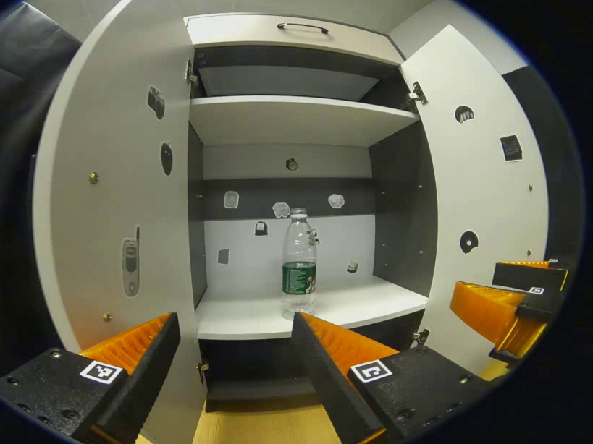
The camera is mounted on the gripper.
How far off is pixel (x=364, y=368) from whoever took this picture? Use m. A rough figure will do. 0.07 meters
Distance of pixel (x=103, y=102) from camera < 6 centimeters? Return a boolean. false
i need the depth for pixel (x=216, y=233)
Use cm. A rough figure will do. 55 centimeters
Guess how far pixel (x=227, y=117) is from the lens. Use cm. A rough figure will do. 39 centimeters
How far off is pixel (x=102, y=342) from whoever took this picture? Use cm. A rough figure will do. 7 centimeters
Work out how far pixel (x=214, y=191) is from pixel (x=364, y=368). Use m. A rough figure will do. 0.55 meters
